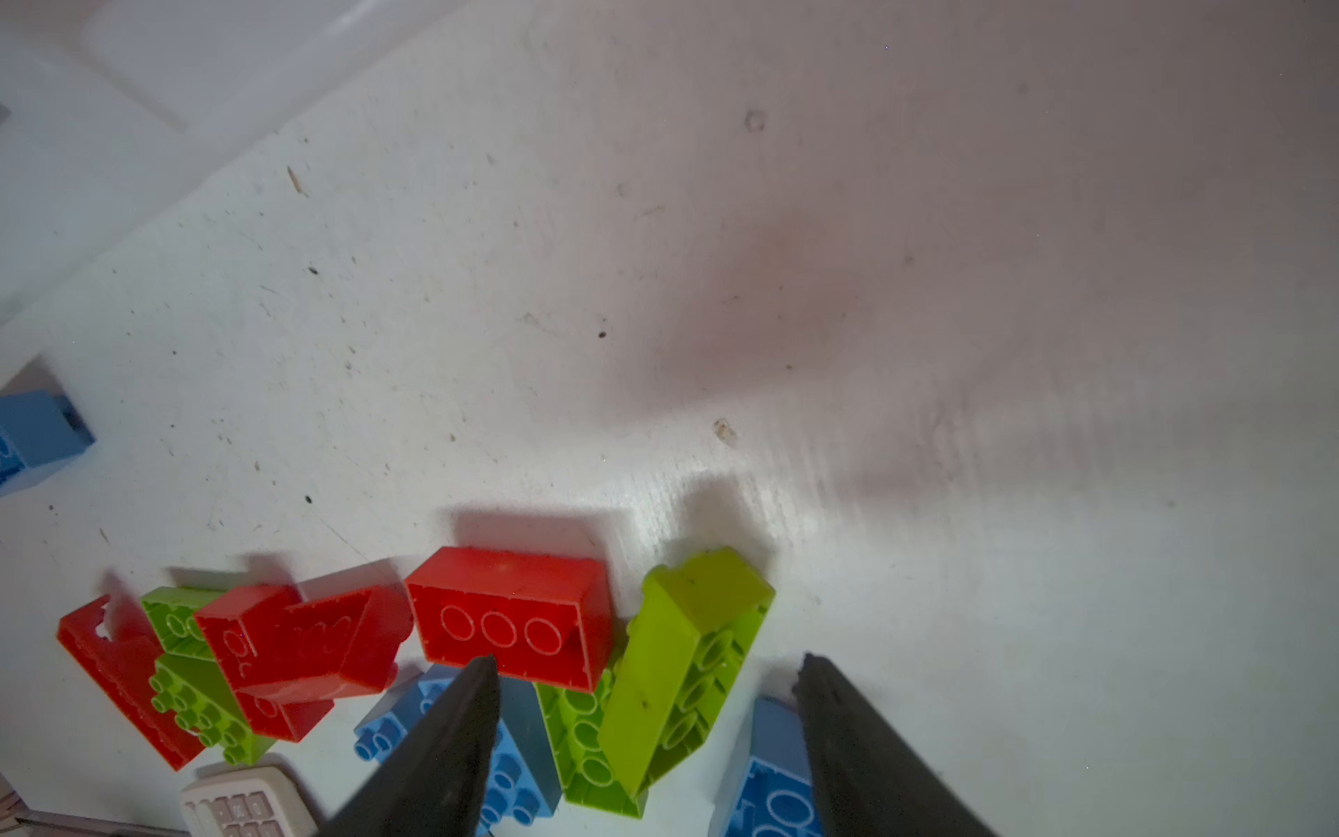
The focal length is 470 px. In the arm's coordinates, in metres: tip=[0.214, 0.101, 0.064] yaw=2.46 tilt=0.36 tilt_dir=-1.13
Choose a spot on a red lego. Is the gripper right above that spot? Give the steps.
Red lego: at (523, 608)
Spot straight below the gripper: (670, 601)
Gap right in the image ≈ -0.049 m
Gap up in the image ≈ -0.020 m
Image right, in the arm's axes = (cos(yaw), sin(yaw)) = (cos(2.46), sin(2.46)) = (-0.777, 0.630)
Image up, in the arm's axes = (-sin(yaw), cos(yaw)) = (-0.630, -0.777)
Move = gap right × image right + gap up × image up = -0.049 × (-0.777, 0.630) + (-0.020) × (-0.630, -0.777) = (0.051, -0.015) m
New position = tip + move = (0.214, 0.101) + (0.051, -0.015) = (0.265, 0.086) m
Distance to move = √(0.051² + (-0.015)²) = 0.053 m
Lined up (within 0.02 m)? 0.053 ≥ 0.02, so no
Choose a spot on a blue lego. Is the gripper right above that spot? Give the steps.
Blue lego: at (764, 803)
Spot straight below the gripper: (670, 601)
Gap right in the image ≈ 0.028 m
Gap up in the image ≈ -0.069 m
Image right, in the arm's axes = (cos(yaw), sin(yaw)) = (cos(2.46), sin(2.46)) = (-0.777, 0.630)
Image up, in the arm's axes = (-sin(yaw), cos(yaw)) = (-0.630, -0.777)
Move = gap right × image right + gap up × image up = 0.028 × (-0.777, 0.630) + (-0.069) × (-0.630, -0.777) = (0.022, 0.071) m
New position = tip + move = (0.214, 0.101) + (0.022, 0.071) = (0.236, 0.172) m
Distance to move = √(0.022² + 0.071²) = 0.074 m
Lined up (within 0.02 m)? 0.074 ≥ 0.02, so no
